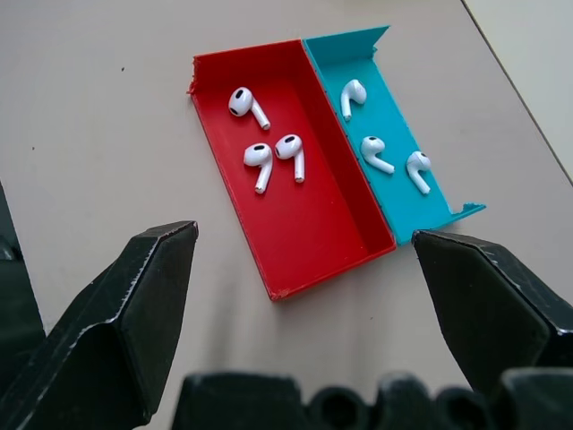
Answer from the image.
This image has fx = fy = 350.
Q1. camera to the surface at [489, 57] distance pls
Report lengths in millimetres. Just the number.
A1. 318

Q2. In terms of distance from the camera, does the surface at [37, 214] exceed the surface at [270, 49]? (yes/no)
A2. No

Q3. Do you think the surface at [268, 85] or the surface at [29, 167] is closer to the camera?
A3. surface at [29, 167]

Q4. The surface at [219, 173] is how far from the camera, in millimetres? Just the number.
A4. 222

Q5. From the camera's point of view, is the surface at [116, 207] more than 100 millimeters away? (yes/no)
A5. Yes

